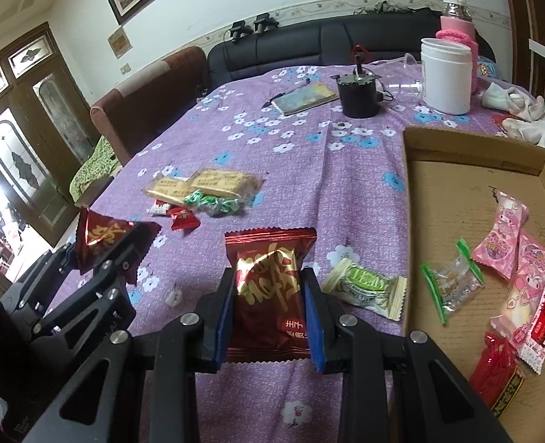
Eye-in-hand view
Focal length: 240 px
Input: In this picture, how far from the camera is point (227, 169)? Roughly is fine.
Output: It's 30 centimetres away.
Input: From the camera, how far is point (71, 218)? Roughly is fine.
Output: It's about 221 centimetres away.
Input: How far is point (253, 346) from where the picture was taken? Roughly is fine.
Output: 10 centimetres, roughly.
Input: How far is point (141, 33) from where the picture was taken? Roughly is fine.
Output: Close to 140 centimetres.
Input: How far into the scene is point (284, 131), counting from the camera? Roughly is fine.
Output: 33 centimetres from the camera.
Input: Which has the larger distance to the camera, point (324, 269) or point (87, 340)?
Output: Point (324, 269) is more distant.
Input: Point (141, 33) from point (227, 169), distance? Roughly is fine.
Output: Around 226 centimetres.
